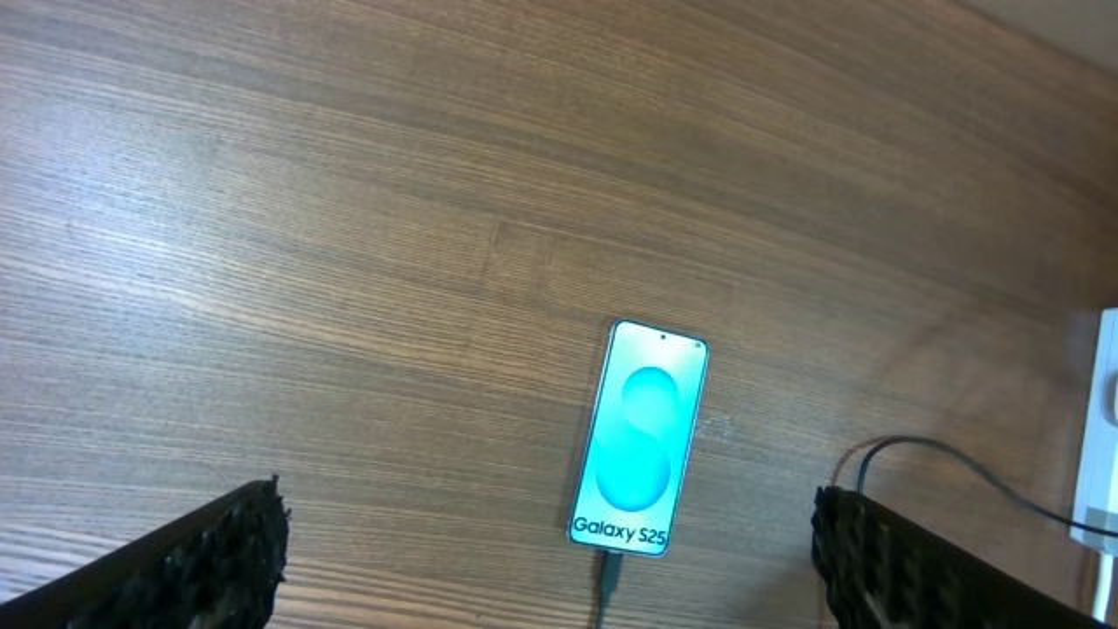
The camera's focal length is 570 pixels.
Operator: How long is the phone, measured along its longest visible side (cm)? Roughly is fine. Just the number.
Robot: 15
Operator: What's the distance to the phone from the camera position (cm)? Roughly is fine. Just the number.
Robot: 38
